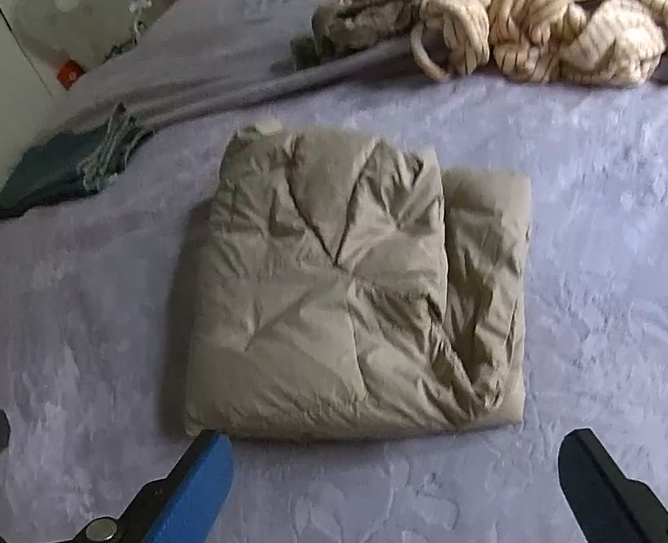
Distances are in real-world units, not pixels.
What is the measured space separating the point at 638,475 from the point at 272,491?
0.307 metres

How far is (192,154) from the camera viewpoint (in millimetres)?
740

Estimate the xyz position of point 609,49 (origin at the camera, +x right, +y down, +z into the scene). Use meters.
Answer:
(0.389, -0.344, 0.527)

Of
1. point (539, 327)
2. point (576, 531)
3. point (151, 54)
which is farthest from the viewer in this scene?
point (151, 54)

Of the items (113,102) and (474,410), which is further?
(113,102)

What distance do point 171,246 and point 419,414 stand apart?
17.44 inches

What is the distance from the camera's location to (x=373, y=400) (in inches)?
11.56

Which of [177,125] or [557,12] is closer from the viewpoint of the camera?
[557,12]

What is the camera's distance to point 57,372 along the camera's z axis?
1.729 feet

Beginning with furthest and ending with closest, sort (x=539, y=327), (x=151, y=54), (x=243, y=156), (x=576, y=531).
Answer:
(x=151, y=54) → (x=243, y=156) → (x=539, y=327) → (x=576, y=531)

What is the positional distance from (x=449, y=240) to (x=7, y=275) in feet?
2.619

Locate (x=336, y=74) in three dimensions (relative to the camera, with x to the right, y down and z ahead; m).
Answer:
(-0.003, -0.333, 0.725)

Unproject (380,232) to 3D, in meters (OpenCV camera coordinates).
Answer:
(0.037, -0.032, 0.370)

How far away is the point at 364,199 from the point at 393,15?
43.1 centimetres

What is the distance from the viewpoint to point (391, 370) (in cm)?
30.4

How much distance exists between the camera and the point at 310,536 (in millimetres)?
323

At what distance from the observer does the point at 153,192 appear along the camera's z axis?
0.703 metres

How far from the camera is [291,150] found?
17.42 inches

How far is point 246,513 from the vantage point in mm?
354

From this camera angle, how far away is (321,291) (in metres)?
0.347

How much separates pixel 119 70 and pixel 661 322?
1.387 metres

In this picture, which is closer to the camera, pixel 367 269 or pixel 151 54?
pixel 367 269

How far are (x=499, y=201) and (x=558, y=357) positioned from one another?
14.6cm
